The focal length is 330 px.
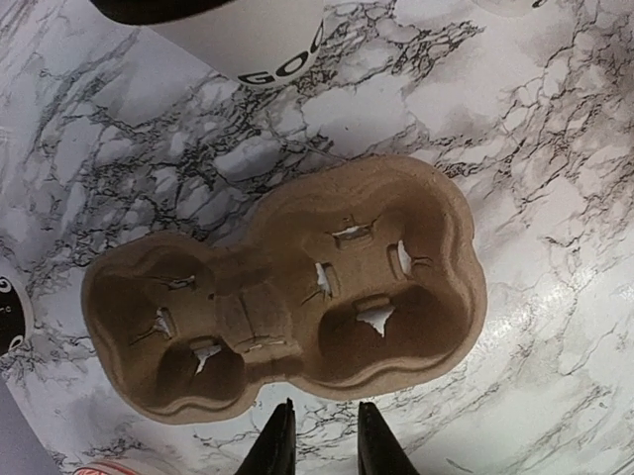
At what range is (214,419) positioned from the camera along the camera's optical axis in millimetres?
157

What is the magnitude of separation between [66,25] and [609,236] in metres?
0.45

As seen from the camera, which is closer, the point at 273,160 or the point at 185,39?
the point at 185,39

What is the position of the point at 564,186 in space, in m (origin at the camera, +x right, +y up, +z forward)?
(0.146, 0.035, 0.165)

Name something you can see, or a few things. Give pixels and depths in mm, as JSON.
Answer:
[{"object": "brown cup carrier", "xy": [287, 298], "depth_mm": 150}]

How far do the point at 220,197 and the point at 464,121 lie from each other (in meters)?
0.15

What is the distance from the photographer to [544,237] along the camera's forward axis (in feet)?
0.56

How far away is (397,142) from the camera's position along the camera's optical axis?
174 millimetres

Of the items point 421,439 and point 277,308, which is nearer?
point 277,308

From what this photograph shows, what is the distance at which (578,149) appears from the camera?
0.16m

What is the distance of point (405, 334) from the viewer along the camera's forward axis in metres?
0.16

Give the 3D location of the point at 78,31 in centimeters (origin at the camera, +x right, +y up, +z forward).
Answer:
(-20.4, 17.7, 18.7)

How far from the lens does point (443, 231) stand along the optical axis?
137 mm

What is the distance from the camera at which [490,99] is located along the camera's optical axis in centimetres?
16.5

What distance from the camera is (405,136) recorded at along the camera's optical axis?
6.82 inches

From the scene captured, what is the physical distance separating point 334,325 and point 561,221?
0.493 feet

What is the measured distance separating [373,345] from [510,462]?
16.4cm

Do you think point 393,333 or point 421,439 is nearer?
point 393,333
